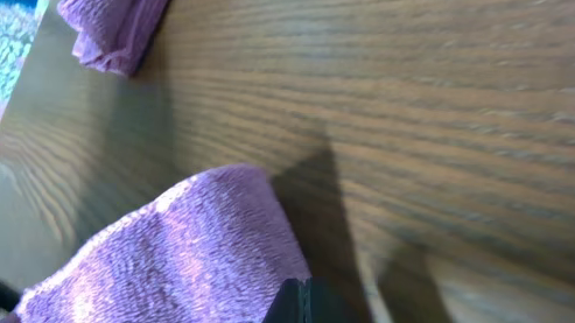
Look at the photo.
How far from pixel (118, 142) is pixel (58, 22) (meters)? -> roughly 0.379 meters
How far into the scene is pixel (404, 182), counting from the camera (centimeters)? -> I'd say 11.3 centimeters.
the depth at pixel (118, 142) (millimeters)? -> It's about 270 millimeters away.
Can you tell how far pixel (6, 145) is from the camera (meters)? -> The depth is 0.536 meters.
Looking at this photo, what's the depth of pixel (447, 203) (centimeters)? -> It's about 10.3 centimeters away.
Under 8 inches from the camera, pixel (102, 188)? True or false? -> False
